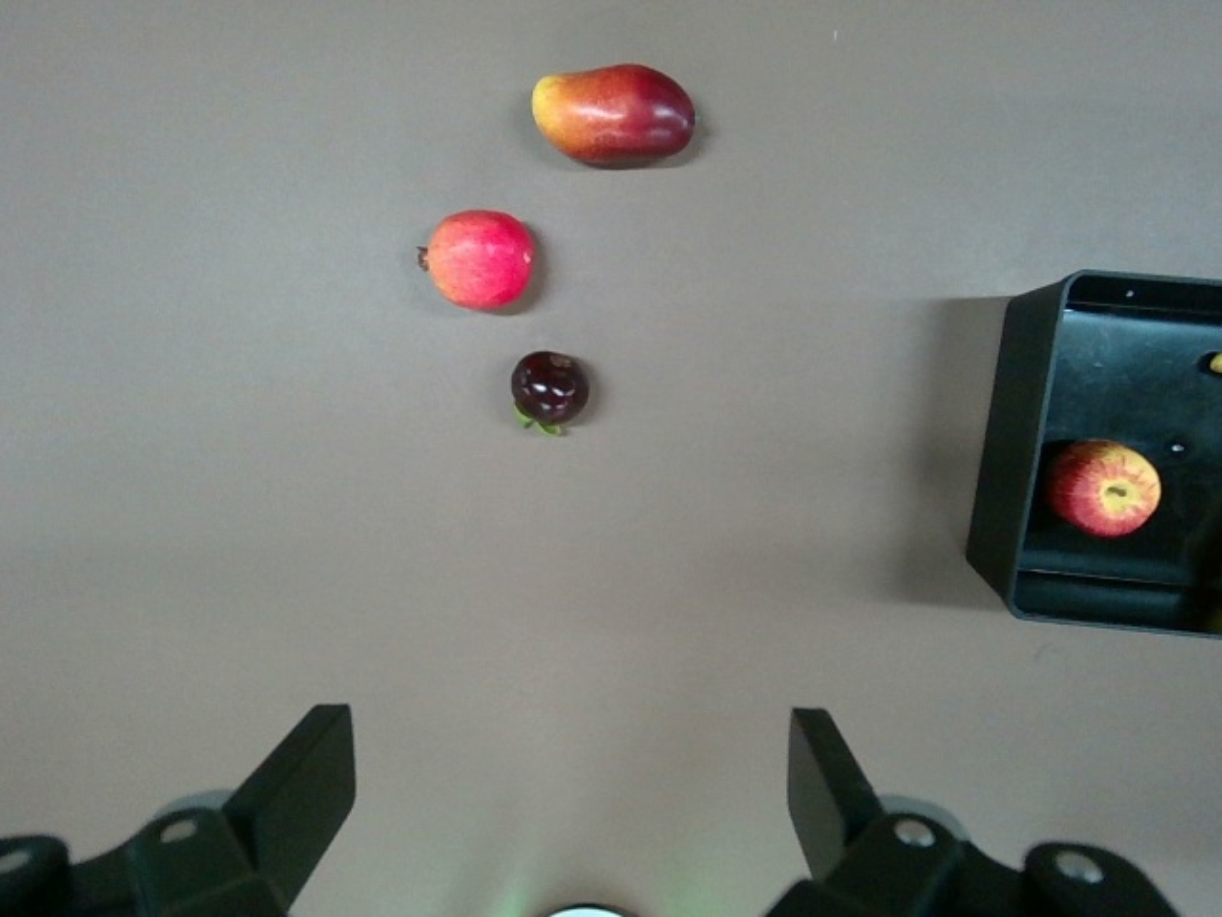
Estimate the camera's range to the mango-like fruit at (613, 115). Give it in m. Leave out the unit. 0.528
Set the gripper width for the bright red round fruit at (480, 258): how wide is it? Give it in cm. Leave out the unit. 7.7
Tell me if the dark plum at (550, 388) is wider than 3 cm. Yes
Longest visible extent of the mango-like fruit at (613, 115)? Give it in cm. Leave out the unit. 11.5
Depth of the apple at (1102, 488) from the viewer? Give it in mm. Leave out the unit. 537
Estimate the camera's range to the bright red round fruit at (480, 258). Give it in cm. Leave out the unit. 53.8
